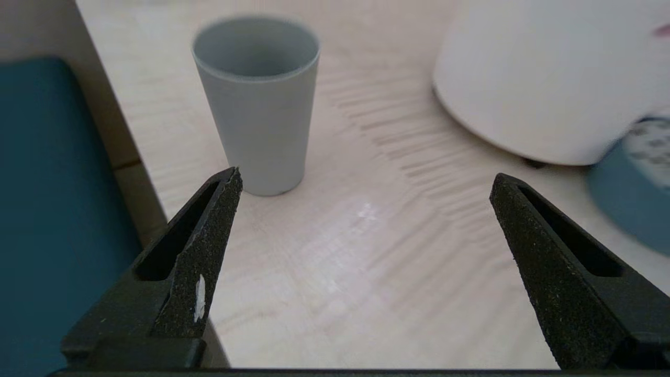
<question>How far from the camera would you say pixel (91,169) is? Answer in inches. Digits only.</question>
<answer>25.0</answer>
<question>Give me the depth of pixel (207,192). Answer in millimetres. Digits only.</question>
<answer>108</answer>
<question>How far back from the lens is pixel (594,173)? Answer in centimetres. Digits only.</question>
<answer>30.3</answer>
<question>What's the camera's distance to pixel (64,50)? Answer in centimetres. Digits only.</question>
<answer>89.8</answer>
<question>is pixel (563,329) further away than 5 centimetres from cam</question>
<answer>Yep</answer>
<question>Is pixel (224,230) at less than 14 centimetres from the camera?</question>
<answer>Yep</answer>
